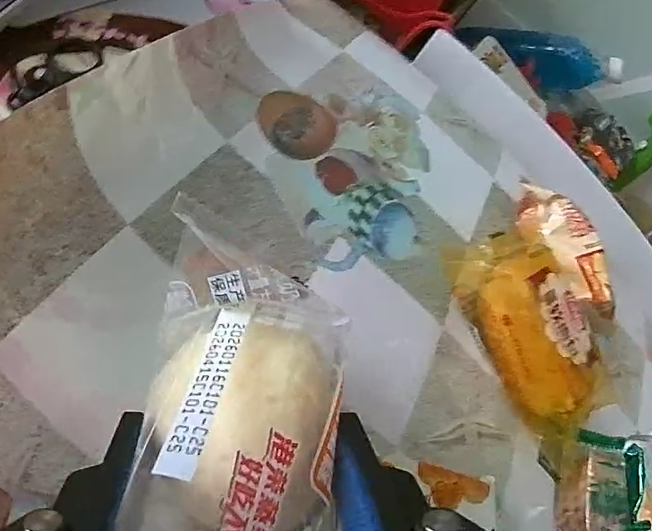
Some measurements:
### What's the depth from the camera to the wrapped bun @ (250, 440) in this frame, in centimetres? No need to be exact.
About 9 centimetres.

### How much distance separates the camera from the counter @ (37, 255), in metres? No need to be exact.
Somewhere near 0.13 metres.

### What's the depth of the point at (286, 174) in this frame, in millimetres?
Depth: 222 millimetres.

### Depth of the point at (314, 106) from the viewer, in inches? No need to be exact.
Somewhere near 10 inches.

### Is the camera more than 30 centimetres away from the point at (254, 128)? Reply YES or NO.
NO

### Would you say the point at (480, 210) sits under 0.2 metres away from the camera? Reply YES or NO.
NO

